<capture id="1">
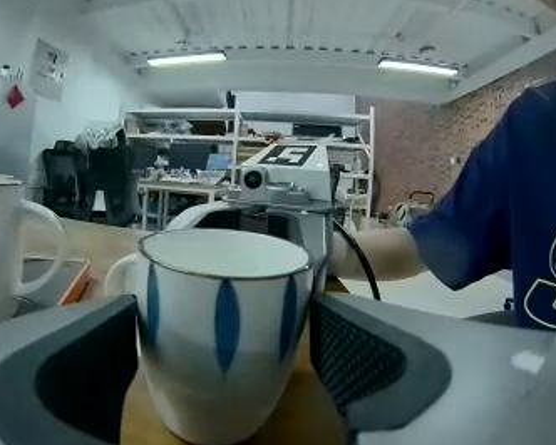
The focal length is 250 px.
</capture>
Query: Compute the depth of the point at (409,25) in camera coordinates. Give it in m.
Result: About 2.56 m
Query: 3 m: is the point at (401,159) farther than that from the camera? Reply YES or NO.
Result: YES
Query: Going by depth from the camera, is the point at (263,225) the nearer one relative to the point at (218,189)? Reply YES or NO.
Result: YES
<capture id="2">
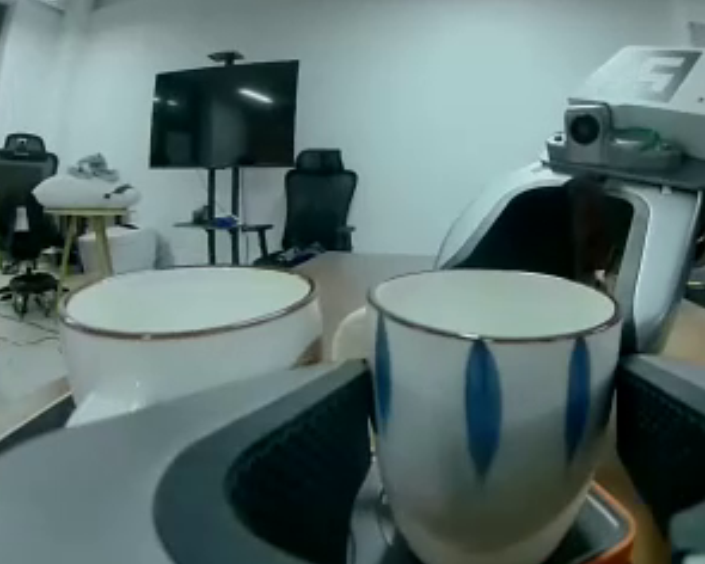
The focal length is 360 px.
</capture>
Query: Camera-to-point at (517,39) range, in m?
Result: About 1.93 m
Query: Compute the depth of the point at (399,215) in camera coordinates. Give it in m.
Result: About 2.50 m
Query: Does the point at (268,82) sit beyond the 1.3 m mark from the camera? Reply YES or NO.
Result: YES
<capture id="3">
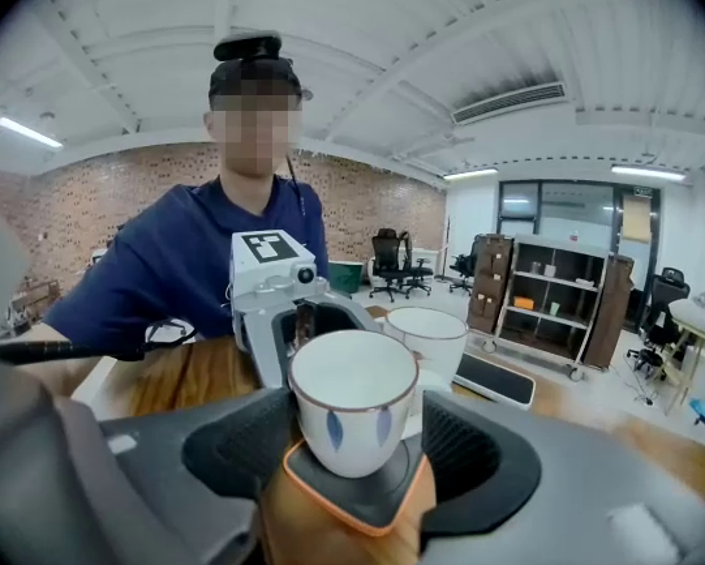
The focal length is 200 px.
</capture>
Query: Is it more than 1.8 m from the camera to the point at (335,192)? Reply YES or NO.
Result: YES
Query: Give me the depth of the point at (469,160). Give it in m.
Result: About 3.40 m
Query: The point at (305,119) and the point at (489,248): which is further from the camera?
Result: The point at (305,119)
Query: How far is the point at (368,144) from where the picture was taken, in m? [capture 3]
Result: About 3.35 m
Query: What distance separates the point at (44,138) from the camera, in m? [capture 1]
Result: About 1.85 m
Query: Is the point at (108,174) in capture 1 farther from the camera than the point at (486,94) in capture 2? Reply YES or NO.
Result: NO
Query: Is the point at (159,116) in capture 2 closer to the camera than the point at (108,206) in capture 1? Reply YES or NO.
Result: NO
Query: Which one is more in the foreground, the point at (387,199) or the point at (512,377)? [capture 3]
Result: The point at (512,377)
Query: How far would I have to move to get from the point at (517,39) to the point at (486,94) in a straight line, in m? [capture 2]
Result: About 0.48 m
